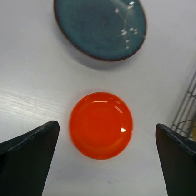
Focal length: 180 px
Along the approach direction, how far must the gripper still advance to reach the orange plate at pixel (100, 124)? Tell me briefly.

Around 14.4 centimetres forward.

Checking alignment with the orange plate at pixel (100, 124): does the arm go left or right? Tell me briefly.

Left, as far as I can tell.

